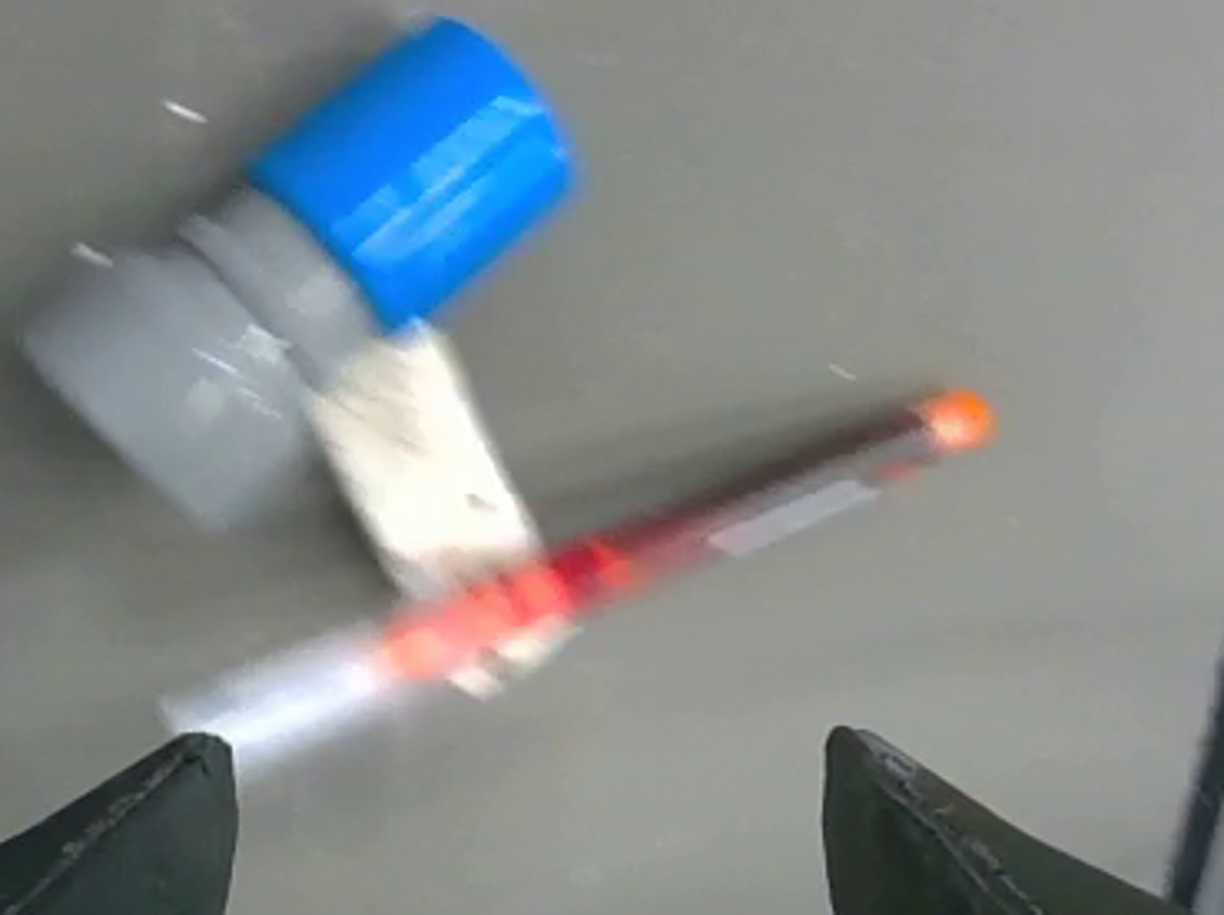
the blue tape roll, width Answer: 3.1cm
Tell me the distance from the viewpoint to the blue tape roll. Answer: 14.7cm
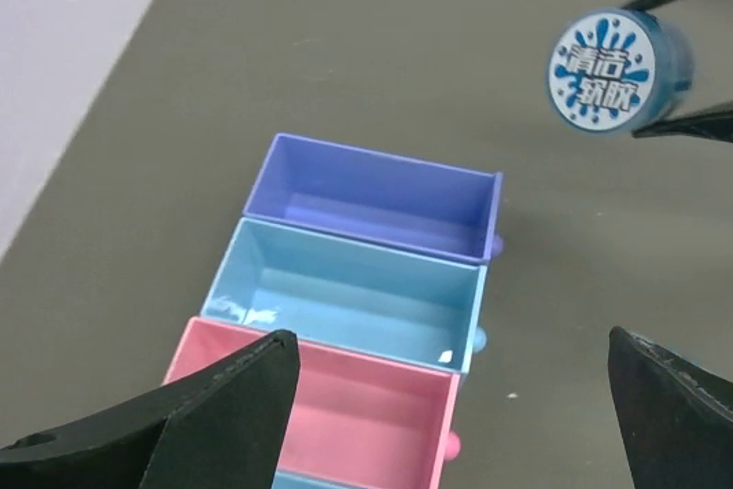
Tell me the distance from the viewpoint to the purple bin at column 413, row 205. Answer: 43.7cm
